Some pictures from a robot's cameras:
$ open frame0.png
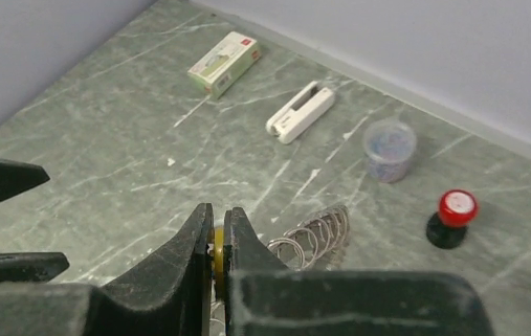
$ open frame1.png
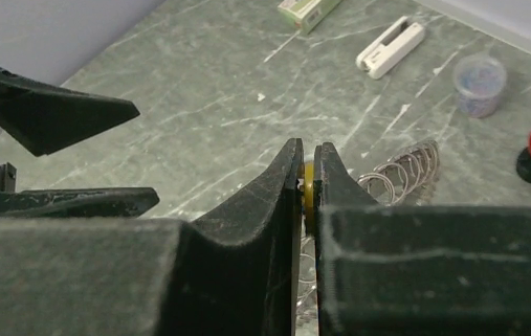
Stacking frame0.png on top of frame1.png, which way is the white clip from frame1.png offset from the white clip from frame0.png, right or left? right
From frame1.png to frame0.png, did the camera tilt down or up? up
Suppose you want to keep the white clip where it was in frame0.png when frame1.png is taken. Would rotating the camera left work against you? yes
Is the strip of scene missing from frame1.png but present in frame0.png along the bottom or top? top
